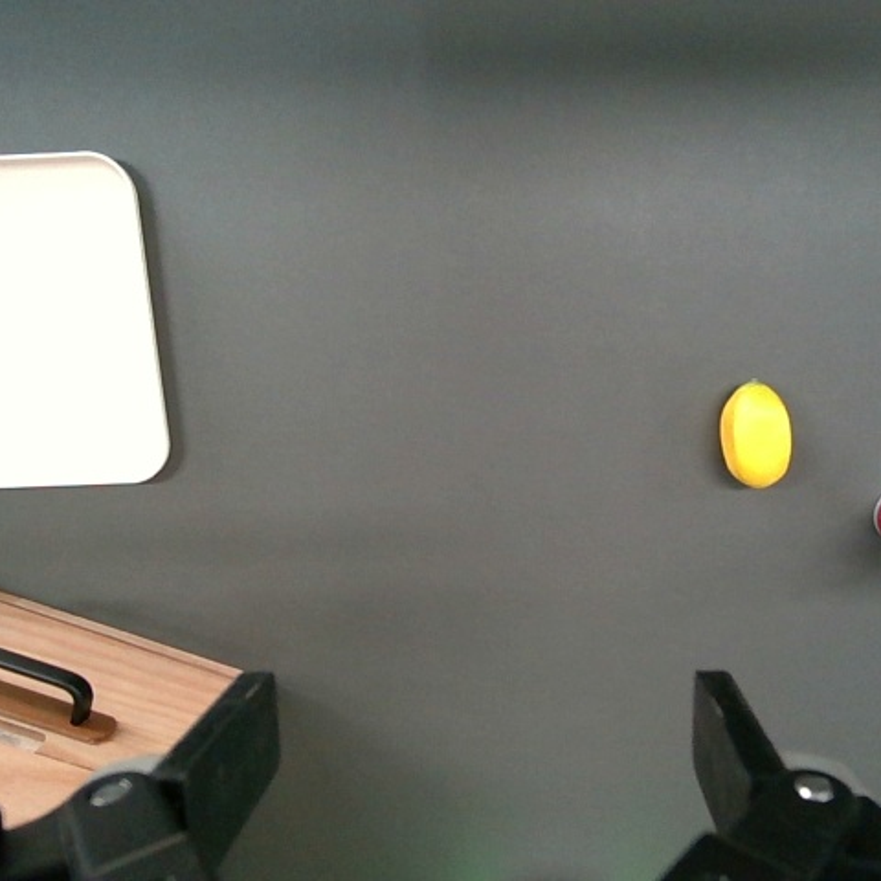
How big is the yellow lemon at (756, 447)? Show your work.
Actual size ≈ 8.3 cm
Edge pixels: (756, 380), (756, 487)
Size in the image = 487 − 380 = 107 px
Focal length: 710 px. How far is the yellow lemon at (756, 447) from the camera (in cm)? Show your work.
Distance = focal length × actual size ÷ size in the image = 710 × 8.3 ÷ 107 = 55.1 cm
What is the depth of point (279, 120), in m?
0.535
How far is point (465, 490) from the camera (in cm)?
58.5
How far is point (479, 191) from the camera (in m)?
0.543
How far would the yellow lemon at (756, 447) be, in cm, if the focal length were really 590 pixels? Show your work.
Distance = focal length × actual size ÷ size in the image = 590 × 8.3 ÷ 107 = 45.8 cm
